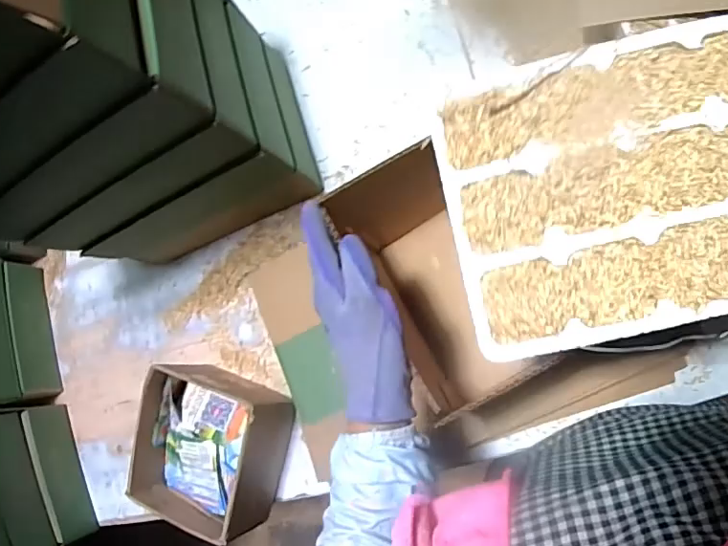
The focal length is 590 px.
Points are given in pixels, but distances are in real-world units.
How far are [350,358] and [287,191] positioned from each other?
0.309 meters

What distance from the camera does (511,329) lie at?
14.27 inches

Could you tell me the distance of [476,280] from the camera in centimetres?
37.2

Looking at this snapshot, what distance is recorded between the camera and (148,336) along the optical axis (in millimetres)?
773

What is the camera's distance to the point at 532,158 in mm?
352

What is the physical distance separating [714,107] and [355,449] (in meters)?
0.324

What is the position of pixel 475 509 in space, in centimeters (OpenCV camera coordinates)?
(6.1, 13.6, 31.5)

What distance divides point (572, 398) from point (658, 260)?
32.6 cm

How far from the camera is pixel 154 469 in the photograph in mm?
664

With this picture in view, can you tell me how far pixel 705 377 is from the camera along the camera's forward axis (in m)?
0.578

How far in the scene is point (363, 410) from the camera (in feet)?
1.329

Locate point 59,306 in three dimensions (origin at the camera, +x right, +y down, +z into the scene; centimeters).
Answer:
(-48.5, 4.3, 83.3)

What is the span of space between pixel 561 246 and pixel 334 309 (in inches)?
6.69

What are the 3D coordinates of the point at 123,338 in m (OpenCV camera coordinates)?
(-0.348, 0.087, 0.788)

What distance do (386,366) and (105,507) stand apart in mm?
621

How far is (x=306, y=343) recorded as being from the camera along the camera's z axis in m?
0.661

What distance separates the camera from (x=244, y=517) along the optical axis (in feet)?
1.990
